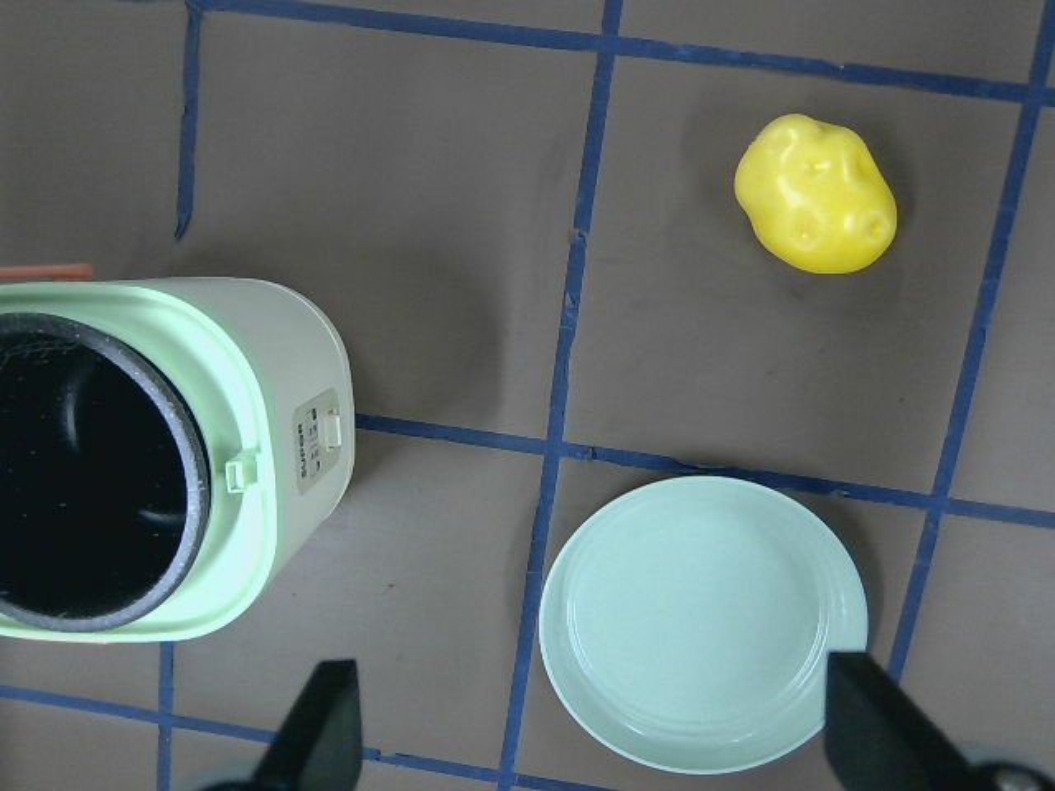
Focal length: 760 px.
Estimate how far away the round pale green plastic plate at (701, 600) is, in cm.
49.9
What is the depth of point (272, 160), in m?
0.461
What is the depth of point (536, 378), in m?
0.473
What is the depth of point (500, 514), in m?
0.493
